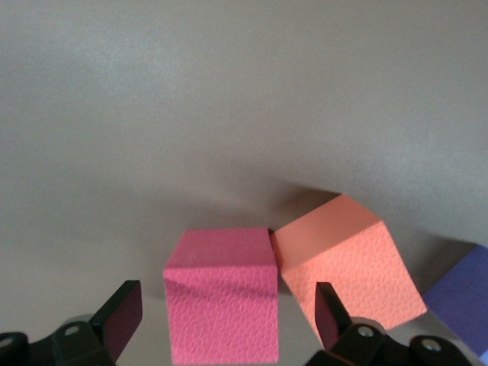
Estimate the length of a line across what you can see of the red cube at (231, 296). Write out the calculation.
True size ≈ 5.9 cm
Endpoints: (166, 298), (277, 295)
Size in the image = sqrt((277 - 166)^2 + (298 - 295)^2) = 111 px
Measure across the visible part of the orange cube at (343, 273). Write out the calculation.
True size ≈ 5.9 cm
Endpoints: (295, 297), (396, 247)
Size in the image = sqrt((396 - 295)^2 + (297 - 247)^2) = 113 px
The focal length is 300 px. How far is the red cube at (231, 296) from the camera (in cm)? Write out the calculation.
Distance = focal length * true size / size in the image = 300 * 5.9 / 111 = 15.9 cm
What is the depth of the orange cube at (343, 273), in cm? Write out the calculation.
Distance = focal length * true size / size in the image = 300 * 5.9 / 113 = 15.7 cm
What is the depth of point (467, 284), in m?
0.202
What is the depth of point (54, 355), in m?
0.095
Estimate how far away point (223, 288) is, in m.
0.156
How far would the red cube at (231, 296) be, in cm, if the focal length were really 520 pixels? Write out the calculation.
Distance = focal length * true size / size in the image = 520 * 5.9 / 111 = 27.6 cm
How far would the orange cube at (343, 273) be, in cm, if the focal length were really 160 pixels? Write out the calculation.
Distance = focal length * true size / size in the image = 160 * 5.9 / 113 = 8.4 cm
